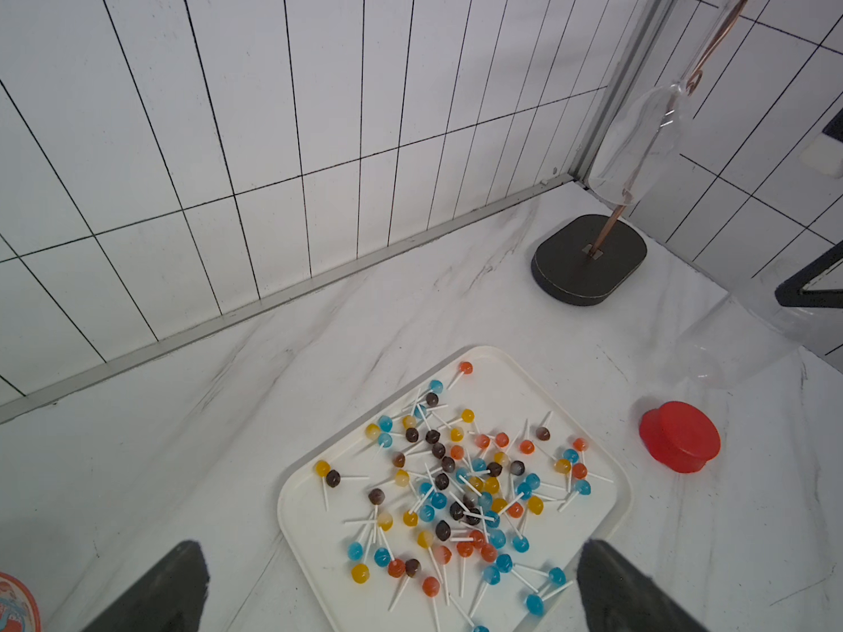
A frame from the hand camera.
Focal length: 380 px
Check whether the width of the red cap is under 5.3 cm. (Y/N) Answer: N.
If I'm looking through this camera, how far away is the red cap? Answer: 40.2 cm.
